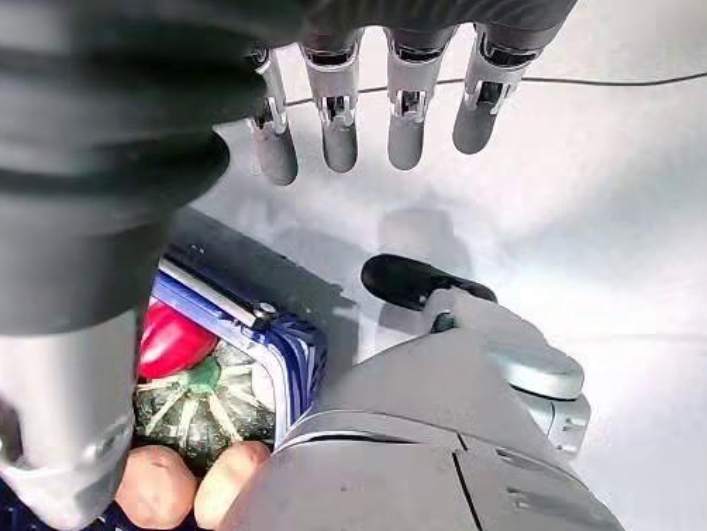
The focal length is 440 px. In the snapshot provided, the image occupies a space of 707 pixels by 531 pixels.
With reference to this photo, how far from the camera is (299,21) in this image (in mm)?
66

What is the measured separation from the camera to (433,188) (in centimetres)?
61.8

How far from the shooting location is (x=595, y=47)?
0.572 metres

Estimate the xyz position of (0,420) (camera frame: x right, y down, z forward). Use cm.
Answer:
(-5.0, 2.2, 6.4)

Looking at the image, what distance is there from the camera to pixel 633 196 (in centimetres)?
57.8

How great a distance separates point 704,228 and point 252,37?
691mm

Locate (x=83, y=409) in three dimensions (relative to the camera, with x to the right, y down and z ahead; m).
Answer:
(-0.041, 0.022, 0.068)

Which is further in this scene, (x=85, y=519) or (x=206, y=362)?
(x=206, y=362)

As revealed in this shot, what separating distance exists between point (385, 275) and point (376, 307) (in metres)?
0.166

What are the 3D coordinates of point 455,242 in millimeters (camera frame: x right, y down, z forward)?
(145, -32, 620)

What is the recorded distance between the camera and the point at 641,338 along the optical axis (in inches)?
23.17

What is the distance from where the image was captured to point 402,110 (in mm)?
165

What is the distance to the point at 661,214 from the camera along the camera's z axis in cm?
57.4

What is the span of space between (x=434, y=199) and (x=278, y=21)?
574 millimetres

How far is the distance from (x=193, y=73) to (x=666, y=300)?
688mm

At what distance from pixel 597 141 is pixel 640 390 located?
1.117 feet

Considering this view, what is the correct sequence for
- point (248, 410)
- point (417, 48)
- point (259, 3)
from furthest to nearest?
point (248, 410) → point (417, 48) → point (259, 3)

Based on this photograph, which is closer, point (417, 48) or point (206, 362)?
point (417, 48)

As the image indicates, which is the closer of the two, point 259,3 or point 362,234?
point 259,3

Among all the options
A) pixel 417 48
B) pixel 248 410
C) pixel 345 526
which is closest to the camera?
pixel 345 526

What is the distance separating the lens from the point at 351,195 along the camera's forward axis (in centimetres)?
63.5

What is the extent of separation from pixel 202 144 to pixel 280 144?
0.119 meters

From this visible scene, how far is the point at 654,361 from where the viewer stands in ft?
1.924
